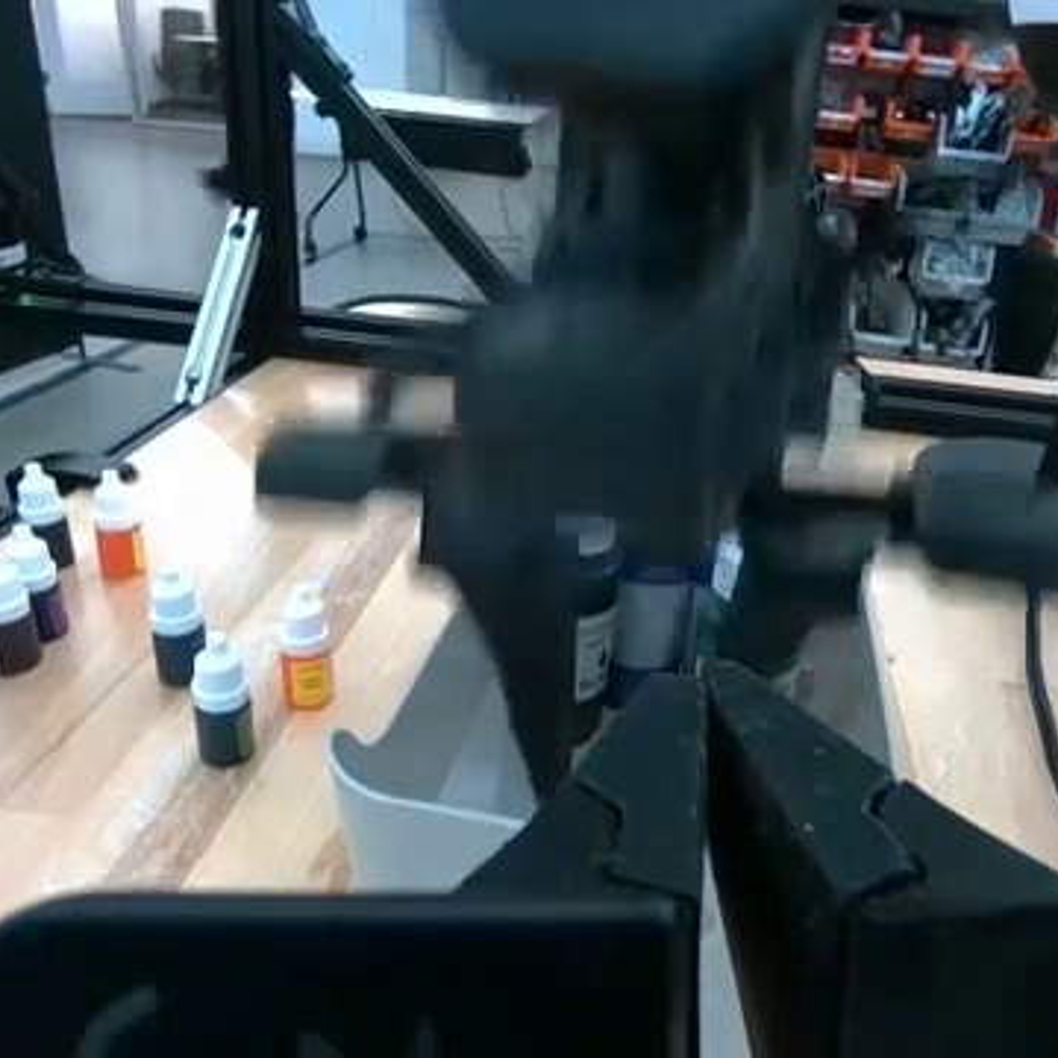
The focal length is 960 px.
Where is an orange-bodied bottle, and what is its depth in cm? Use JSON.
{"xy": [116, 504], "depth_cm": 42.2}
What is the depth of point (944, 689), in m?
0.411
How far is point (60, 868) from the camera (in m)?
0.288
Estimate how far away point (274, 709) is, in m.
0.361
